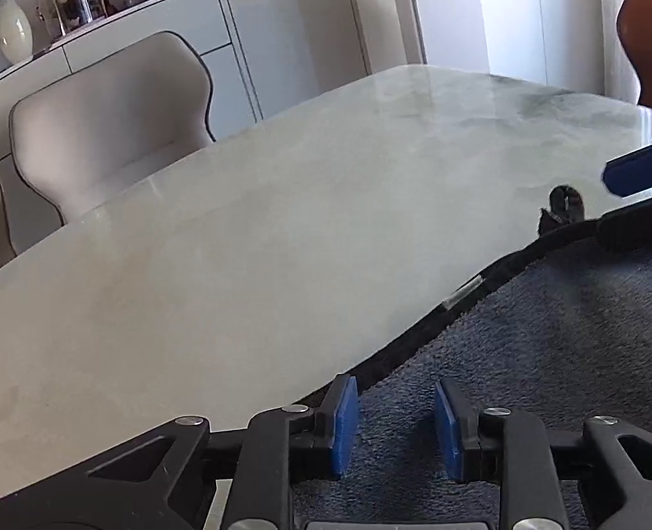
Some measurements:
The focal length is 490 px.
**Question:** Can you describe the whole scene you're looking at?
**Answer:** I'm looking across a glossy, pale marble-look table with a dark grey-blue, black-edged piece of fabric lying on it at the lower right. My black gripper with blue pads reaches in from the bottom, and part of another dark device with a blue pad shows at the right edge. Behind the table are a light upholstered chair and pale cabinets, with a bit of a brown chair at the top right.

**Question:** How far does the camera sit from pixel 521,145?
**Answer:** 345 millimeters

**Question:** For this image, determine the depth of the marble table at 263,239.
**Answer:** 326 millimeters

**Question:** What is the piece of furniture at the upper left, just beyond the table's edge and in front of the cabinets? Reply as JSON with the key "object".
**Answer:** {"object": "chair"}

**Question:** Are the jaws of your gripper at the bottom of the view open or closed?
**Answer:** Open

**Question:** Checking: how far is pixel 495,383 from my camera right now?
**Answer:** 159 millimeters

